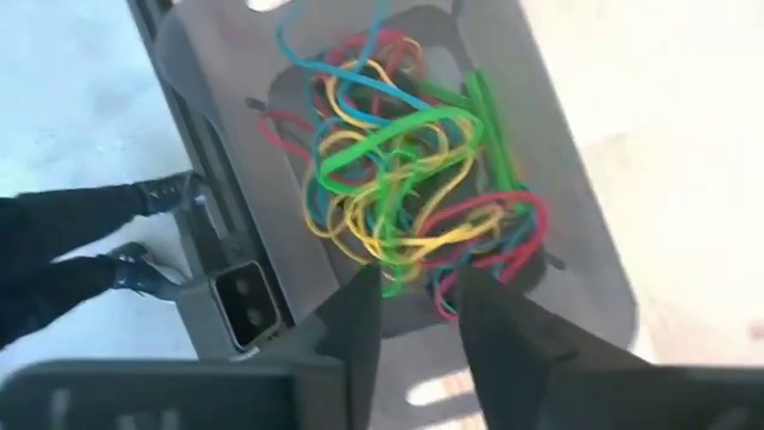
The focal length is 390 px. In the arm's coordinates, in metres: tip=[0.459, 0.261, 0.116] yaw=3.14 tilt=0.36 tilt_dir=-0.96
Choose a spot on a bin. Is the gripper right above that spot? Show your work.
Bin: at (227, 69)
Spot straight below the gripper: (435, 246)
Offset right in the picture ≈ -0.117 m
Offset up in the picture ≈ 0.091 m
Picture right, in the arm's axes = (cos(yaw), sin(yaw)) = (cos(3.14), sin(3.14)) = (-1.000, 0.002)
Picture up, in the arm's axes = (-sin(yaw), cos(yaw)) = (-0.002, -1.000)
Move = offset right × picture right + offset up × picture up = -0.117 × (-1.000, 0.002) + 0.091 × (-0.002, -1.000) = (0.117, -0.091) m
Goal = tip + move = (0.459, 0.261) + (0.117, -0.091) = (0.576, 0.170) m
Distance to move = √(0.117² + (-0.091)²) = 0.148 m
Lined up (within 0.02 m)? 0.148 ≥ 0.02, so no
